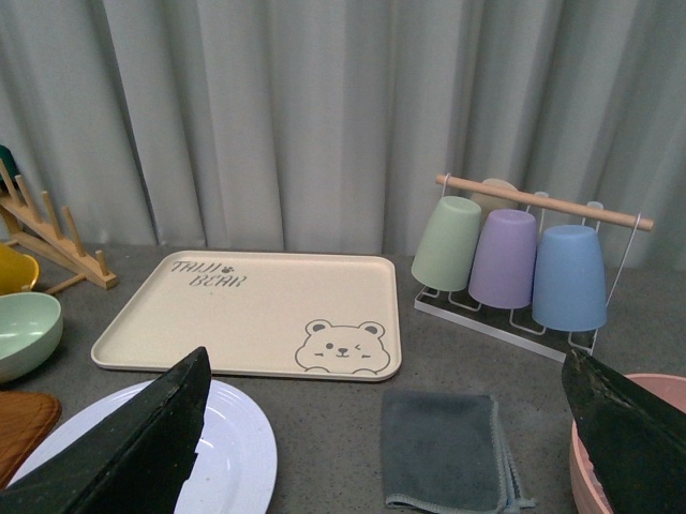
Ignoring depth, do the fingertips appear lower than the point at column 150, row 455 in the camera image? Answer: No.
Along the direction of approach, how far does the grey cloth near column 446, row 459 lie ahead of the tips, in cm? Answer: 17.7cm.
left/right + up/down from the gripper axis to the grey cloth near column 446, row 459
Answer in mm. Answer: Right 88mm; down 292mm.
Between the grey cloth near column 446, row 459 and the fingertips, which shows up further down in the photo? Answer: The grey cloth near column 446, row 459.
